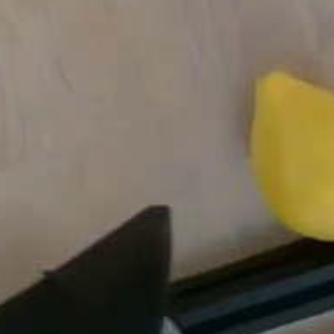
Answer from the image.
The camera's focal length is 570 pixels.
Pick the farther one: the spot at (193, 205) or the small round yellow fruit at (320, 156).
the spot at (193, 205)
Estimate the distance between the camera and the spot at (121, 149). I need it in inches. A rough figure will do.
8 inches
Depth estimate for the spot at (25, 114), please. I need it in inches. A rough figure will do.
8 inches
Guess how far the spot at (48, 100) is from the lens. I need it in inches. A rough figure will do.
8 inches
What depth does the camera see the spot at (294, 55) at? I need it in inches. A rough figure will do.
7 inches
